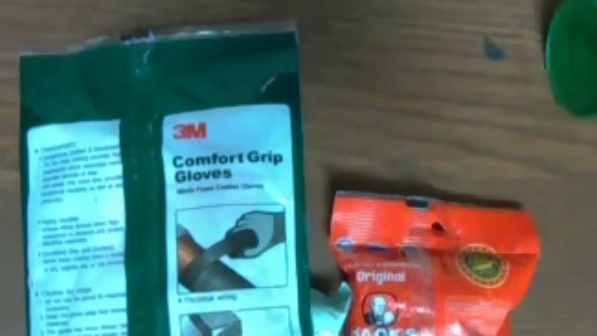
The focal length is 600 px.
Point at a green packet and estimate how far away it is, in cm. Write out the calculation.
Pixel: (160, 112)
Opposite edges: (29, 307), (307, 287)
Span in the image = √((307 − 29)² + (307 − 287)²) = 279 px
Actual span ≈ 13.1 cm
Distance from the camera = focal length × actual span / span in the image = 600 × 13.1 / 279 = 28.2 cm
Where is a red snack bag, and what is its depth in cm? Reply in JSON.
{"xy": [438, 259], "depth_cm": 30.1}
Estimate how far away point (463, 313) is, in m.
0.297
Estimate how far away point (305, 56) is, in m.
0.329
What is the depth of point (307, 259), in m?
0.282
